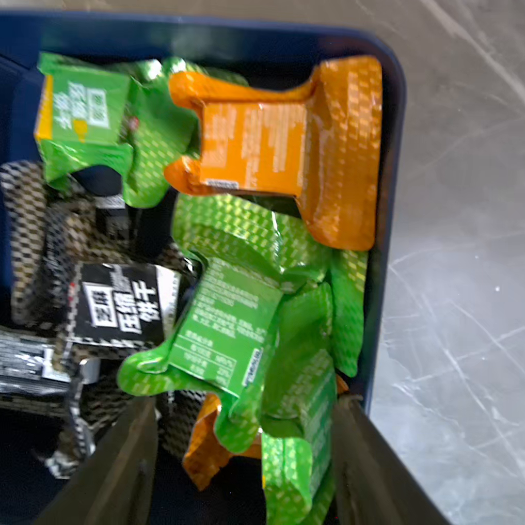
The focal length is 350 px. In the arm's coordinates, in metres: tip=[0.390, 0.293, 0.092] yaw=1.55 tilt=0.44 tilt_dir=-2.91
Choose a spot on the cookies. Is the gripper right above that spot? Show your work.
Cookies: at (231, 335)
Where the gripper would land: (248, 353)
Error right in the image ≈ -0.007 m
Error up in the image ≈ 0.006 m
Image right, in the arm's axes = (cos(yaw), sin(yaw)) = (cos(1.55), sin(1.55)) = (0.021, 1.000)
Image up, in the arm's axes = (-sin(yaw), cos(yaw)) = (-1.000, 0.021)
Move = error right * image right + error up * image up = -0.007 * (0.021, 1.000) + 0.006 * (-1.000, 0.021) = (-0.006, -0.007) m
New position = tip + move = (0.390, 0.293) + (-0.006, -0.007) = (0.384, 0.286) m
Length of the move = sqrt((-0.006)^2 + (-0.007)^2) = 0.009 m
Lined up (within 0.02 m)? 0.009 < 0.02, so yes
